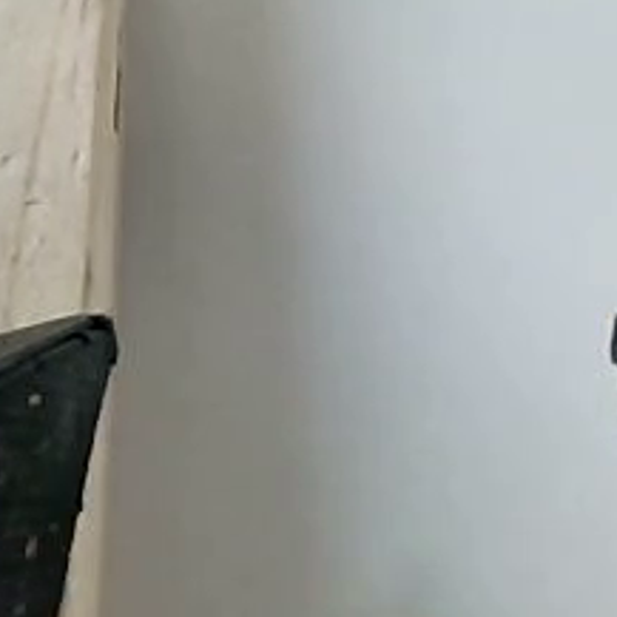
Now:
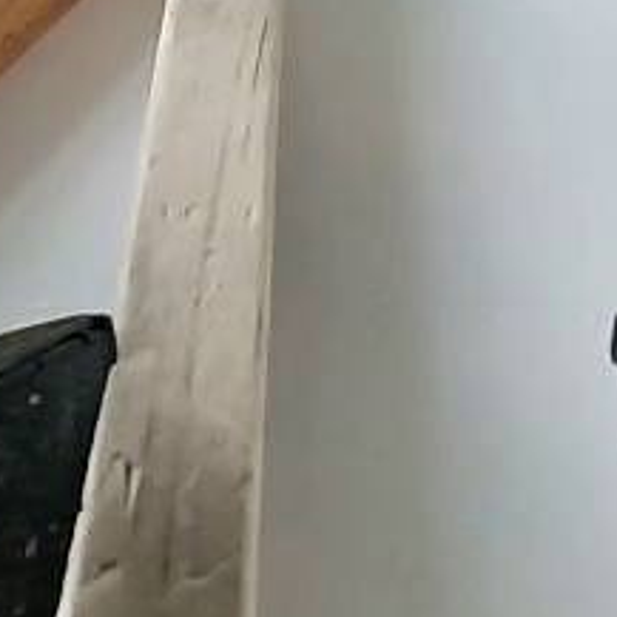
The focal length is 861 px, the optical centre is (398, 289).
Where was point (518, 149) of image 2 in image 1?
[374, 57]
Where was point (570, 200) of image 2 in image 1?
[425, 106]
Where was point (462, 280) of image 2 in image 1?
[307, 190]
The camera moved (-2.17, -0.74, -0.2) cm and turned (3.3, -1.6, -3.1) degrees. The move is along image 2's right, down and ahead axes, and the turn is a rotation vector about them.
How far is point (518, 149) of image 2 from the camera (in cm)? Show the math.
In image 1: (374, 57)
Lens distortion: small
With the camera's turn undone = (374, 57) rotated by (-3.3, 1.6, 3.1) degrees = (409, 109)
Parallax in x = 409 − 518 = -109 px
Pixels from centre = 409 − 398 = 11 px
Depth = (focal length × move right − pixels from centre × move ahead) ÷ parallax = (861 × (-2.17) − 11 × (-0.2)) ÷ (-109) = (-1868.37 − (-2.2)) ÷ (-109) = -1866.17 ÷ (-109) = 17.1 cm
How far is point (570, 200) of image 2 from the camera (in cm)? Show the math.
In image 1: (425, 106)
Lens distortion: small
With the camera's turn undone = (425, 106) rotated by (-3.3, 1.6, 3.1) degrees = (457, 159)
Parallax in x = 457 − 570 = -113 px
Pixels from centre = 457 − 398 = 59 px
Depth = (focal length × move right − pixels from centre × move ahead) ÷ parallax = (861 × (-2.17) − 59 × (-0.2)) ÷ (-113) = (-1868.37 − (-11.8)) ÷ (-113) = -1856.57 ÷ (-113) = 16.4 cm
